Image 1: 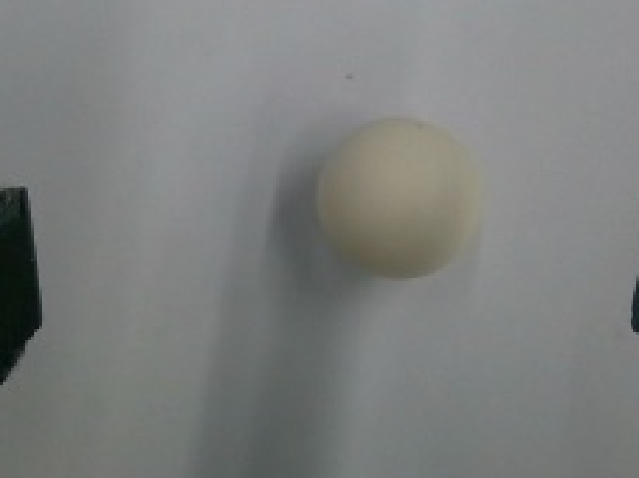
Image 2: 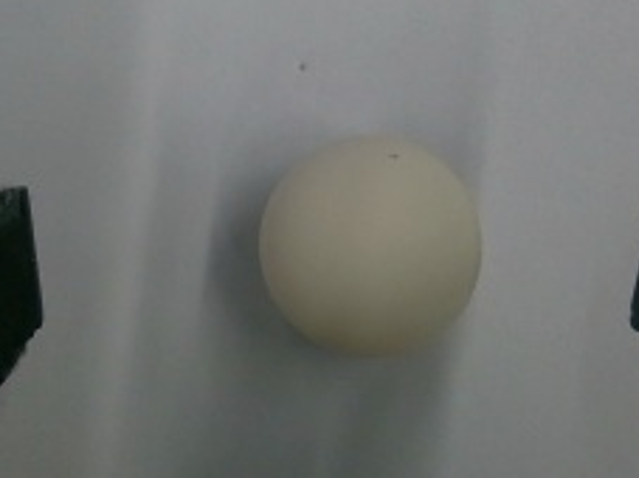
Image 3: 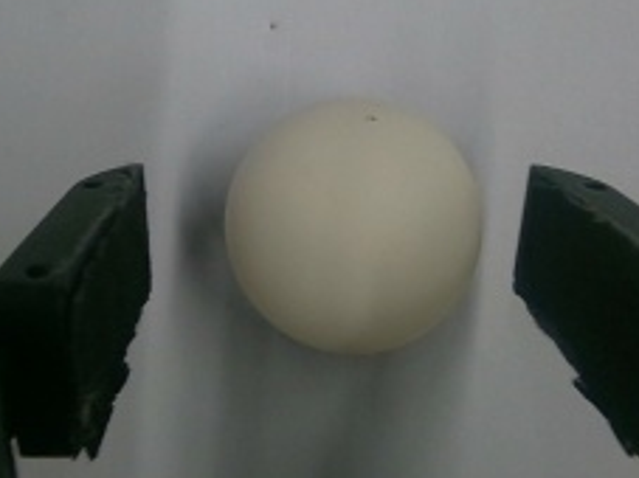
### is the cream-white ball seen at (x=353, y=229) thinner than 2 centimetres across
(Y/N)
N

